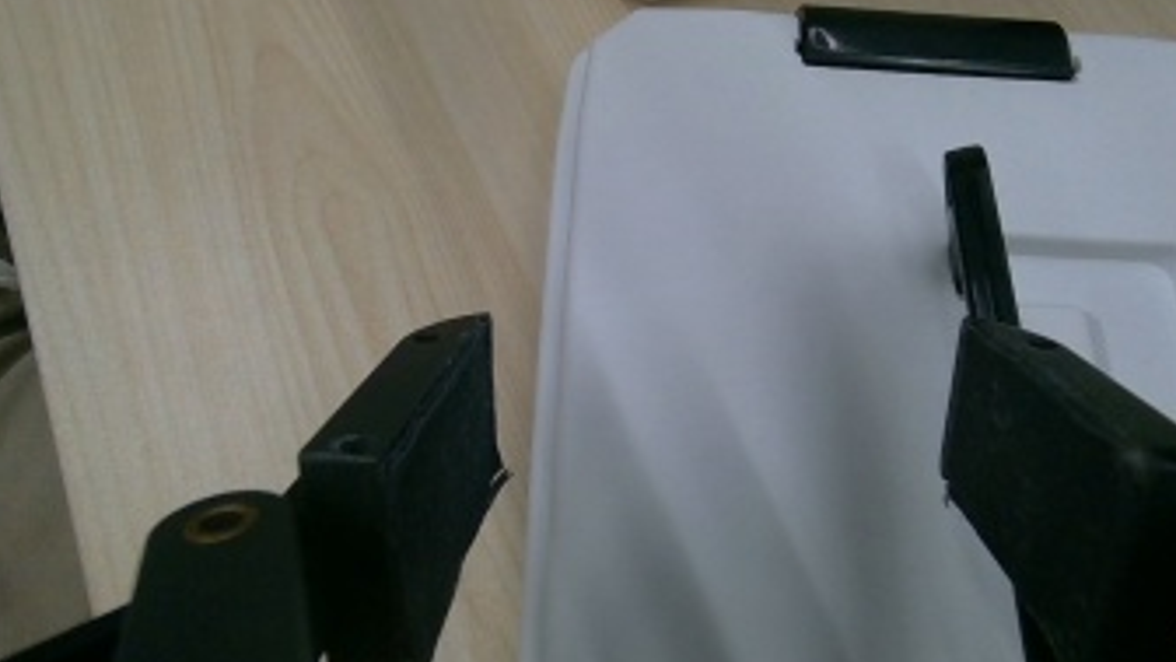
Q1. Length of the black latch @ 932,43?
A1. 6.9 centimeters.

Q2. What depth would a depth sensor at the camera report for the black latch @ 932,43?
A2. 18.3 centimeters.

